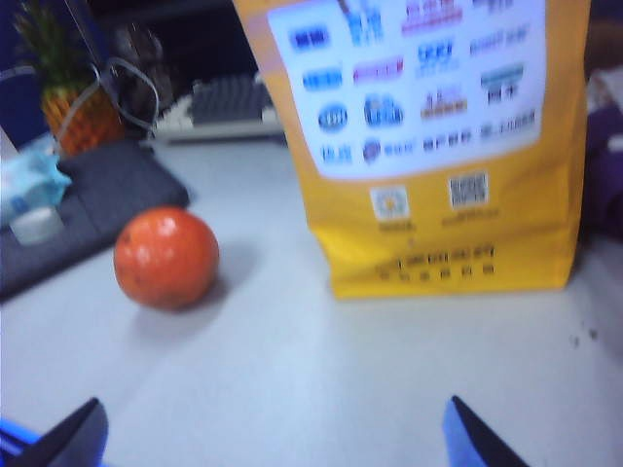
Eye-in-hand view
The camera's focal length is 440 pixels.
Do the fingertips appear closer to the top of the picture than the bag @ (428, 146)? No.
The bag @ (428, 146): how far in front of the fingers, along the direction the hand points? 14.5 centimeters.
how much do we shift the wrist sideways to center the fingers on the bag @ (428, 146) Right: 6.0 centimeters.
